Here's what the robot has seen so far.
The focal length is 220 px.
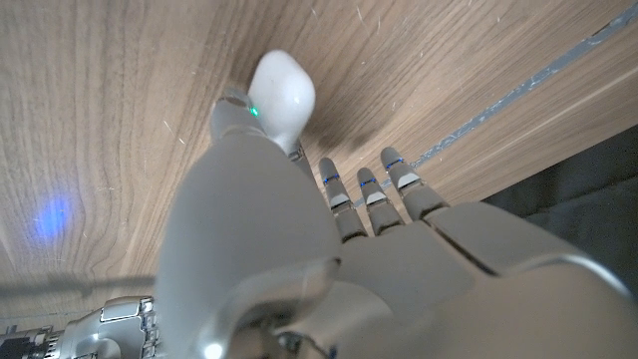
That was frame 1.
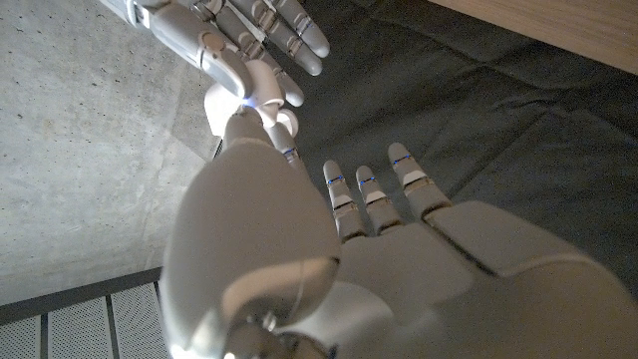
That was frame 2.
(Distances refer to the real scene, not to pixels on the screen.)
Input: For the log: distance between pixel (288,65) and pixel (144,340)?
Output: approx 129.3 cm
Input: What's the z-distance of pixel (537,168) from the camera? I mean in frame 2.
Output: That's 35.4 cm.
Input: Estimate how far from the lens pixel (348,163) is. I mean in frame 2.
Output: Looks like 58.0 cm.
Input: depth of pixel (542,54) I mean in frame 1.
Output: 18.3 cm or so.
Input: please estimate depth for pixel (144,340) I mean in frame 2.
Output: Roughly 104.2 cm from the viewpoint.
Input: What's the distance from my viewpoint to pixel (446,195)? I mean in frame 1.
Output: Maybe 37.9 cm.
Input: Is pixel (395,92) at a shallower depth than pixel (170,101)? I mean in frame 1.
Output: No.
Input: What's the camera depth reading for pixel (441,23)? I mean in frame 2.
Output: The depth is 42.5 cm.
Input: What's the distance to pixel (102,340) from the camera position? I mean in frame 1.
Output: That's 32.8 cm.
